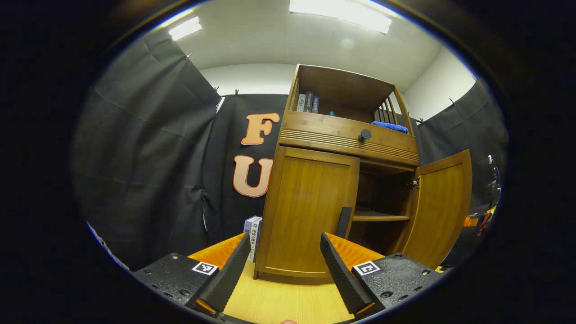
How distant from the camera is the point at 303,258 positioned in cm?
38.2

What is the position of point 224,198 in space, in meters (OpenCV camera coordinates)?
(-0.467, 0.292, 0.998)

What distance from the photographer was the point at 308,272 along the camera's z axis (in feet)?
1.21

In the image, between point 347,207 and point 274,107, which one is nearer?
point 347,207

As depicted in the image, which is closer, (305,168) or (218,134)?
(305,168)

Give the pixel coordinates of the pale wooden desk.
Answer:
(288,306)

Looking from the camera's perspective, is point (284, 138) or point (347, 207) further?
point (284, 138)

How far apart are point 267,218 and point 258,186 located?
567 millimetres

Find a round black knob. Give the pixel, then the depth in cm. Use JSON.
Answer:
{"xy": [364, 134], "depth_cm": 41.5}

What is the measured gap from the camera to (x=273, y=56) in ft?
5.86

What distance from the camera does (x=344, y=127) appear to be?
469 mm

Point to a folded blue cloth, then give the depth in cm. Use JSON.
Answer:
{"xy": [390, 126], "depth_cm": 48.0}

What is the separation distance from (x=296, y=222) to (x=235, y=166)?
2.487 ft

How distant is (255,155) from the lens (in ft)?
3.29

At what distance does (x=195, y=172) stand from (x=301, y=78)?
1.01m

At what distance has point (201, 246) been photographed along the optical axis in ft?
2.62

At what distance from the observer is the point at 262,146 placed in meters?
1.01

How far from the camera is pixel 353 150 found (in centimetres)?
44.0

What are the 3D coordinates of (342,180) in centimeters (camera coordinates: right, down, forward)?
(17.6, 5.8, 42.5)

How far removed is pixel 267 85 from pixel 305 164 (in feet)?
6.33
